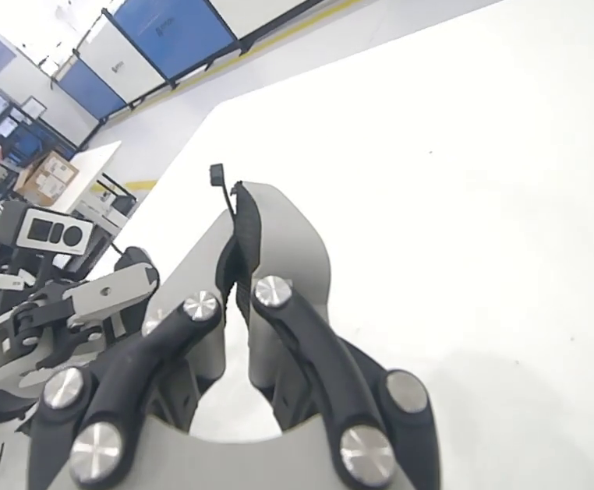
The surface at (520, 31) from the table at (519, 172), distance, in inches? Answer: 6.9 inches
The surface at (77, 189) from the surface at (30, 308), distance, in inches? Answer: 59.6 inches
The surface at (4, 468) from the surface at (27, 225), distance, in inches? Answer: 92.0 inches
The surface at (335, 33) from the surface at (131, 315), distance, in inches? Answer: 87.0 inches
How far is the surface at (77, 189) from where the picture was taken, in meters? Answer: 1.423 meters
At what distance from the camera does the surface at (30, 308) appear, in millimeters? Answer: 183 millimeters
